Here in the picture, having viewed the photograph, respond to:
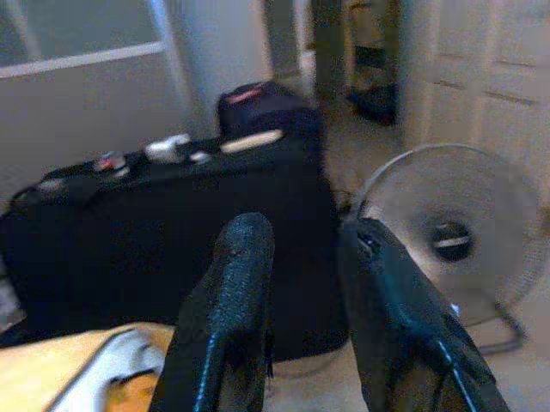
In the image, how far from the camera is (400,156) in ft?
2.619

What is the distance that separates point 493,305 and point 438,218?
24.5cm

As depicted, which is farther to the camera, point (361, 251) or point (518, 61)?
point (518, 61)

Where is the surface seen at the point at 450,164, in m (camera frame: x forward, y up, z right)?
(0.781, 0.091, 0.385)

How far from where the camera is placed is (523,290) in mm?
799

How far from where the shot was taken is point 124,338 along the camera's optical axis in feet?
1.208

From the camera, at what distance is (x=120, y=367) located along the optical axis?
0.328 metres

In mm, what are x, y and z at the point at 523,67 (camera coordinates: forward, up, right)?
(1041, 412, 732)

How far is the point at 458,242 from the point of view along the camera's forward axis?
2.502 ft

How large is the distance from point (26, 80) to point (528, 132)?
54.57 inches

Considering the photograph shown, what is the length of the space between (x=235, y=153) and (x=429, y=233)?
46.2 centimetres

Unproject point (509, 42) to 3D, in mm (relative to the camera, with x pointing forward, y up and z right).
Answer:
(1066, 498, 705)

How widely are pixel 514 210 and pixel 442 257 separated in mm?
191

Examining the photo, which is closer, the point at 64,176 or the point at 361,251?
the point at 361,251

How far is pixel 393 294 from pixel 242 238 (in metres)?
0.033

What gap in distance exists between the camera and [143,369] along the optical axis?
33.5cm

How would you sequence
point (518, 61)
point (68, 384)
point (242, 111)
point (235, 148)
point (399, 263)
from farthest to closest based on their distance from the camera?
point (518, 61)
point (242, 111)
point (235, 148)
point (68, 384)
point (399, 263)

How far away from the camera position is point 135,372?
0.326m

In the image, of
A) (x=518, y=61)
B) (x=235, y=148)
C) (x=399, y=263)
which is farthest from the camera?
(x=518, y=61)

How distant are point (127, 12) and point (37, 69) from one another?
0.248m

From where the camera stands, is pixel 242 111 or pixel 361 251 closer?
pixel 361 251

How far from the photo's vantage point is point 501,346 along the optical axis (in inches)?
34.30

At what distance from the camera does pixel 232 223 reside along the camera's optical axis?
0.088 metres
